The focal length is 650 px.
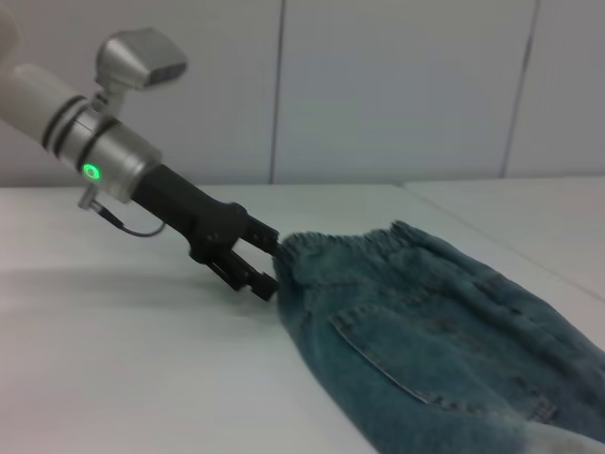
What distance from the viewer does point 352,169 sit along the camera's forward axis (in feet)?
3.230

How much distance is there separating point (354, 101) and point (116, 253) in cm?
44.0

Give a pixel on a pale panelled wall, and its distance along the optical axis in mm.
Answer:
[396,68], 942 mm

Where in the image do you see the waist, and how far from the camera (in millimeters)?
[376,240], 618 millimeters

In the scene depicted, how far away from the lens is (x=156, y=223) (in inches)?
29.36

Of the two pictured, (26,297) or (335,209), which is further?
(335,209)

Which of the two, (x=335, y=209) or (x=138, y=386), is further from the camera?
(x=335, y=209)

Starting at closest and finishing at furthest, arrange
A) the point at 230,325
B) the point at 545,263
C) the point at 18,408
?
the point at 18,408, the point at 230,325, the point at 545,263

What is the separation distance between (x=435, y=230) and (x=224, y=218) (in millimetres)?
345

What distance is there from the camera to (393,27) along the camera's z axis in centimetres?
91.6

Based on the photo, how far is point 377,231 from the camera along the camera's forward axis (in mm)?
633

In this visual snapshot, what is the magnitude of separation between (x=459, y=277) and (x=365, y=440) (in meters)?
0.213

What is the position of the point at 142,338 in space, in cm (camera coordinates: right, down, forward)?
(-12.3, 8.6, 50.0)

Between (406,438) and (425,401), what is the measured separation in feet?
0.116

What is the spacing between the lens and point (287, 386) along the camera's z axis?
45.1cm

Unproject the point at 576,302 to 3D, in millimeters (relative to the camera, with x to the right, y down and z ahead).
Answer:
(260, 72, 626)

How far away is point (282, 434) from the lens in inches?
15.79

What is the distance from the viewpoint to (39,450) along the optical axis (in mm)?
374

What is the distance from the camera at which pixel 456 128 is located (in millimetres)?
1018
